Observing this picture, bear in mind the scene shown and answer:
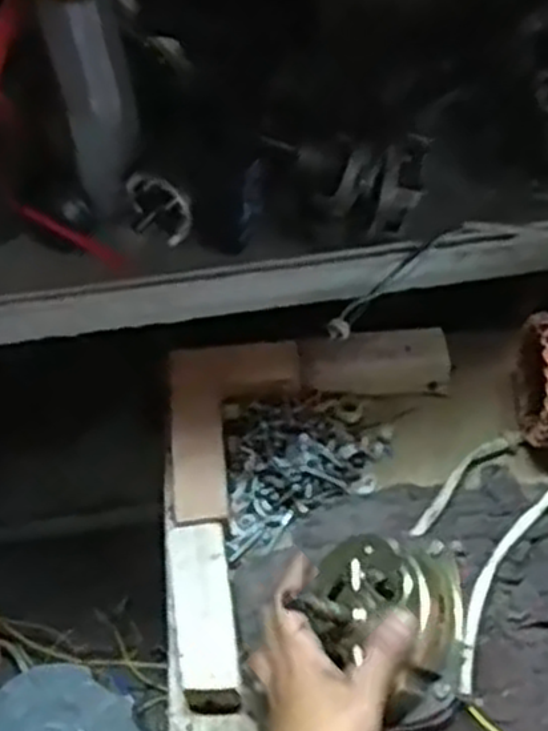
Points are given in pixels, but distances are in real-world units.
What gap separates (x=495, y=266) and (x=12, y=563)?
0.610 m

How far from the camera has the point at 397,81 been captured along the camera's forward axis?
70.8 cm

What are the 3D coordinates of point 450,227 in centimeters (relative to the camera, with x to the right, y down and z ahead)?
(14.0, -11.0, 79.0)

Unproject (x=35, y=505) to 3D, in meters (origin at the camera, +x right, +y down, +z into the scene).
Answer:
(-0.262, 0.153, 1.051)

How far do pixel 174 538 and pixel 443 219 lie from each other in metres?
0.333

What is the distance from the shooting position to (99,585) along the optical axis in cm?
105.6

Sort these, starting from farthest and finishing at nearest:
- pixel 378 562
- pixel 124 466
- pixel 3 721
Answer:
pixel 124 466
pixel 3 721
pixel 378 562

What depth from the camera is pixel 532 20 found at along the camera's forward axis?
0.759m

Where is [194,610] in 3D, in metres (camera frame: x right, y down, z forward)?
(-0.055, 0.171, 0.669)

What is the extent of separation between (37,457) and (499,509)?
1.755 ft

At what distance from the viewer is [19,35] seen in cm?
69.9

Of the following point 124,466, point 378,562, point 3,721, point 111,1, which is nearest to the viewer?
point 378,562

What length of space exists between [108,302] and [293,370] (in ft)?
0.520

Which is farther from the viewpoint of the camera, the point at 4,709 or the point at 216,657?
the point at 4,709

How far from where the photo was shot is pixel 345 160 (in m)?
0.728

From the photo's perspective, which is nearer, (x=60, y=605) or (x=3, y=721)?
(x=3, y=721)

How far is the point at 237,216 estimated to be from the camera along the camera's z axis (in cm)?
77.1

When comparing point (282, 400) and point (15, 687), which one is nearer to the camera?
point (282, 400)

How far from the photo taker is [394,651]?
0.540 meters

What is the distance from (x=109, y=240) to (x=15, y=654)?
469 mm

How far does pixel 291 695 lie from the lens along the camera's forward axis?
52.9 centimetres

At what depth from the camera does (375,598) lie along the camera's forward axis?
0.601 m

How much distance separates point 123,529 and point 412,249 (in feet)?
1.546
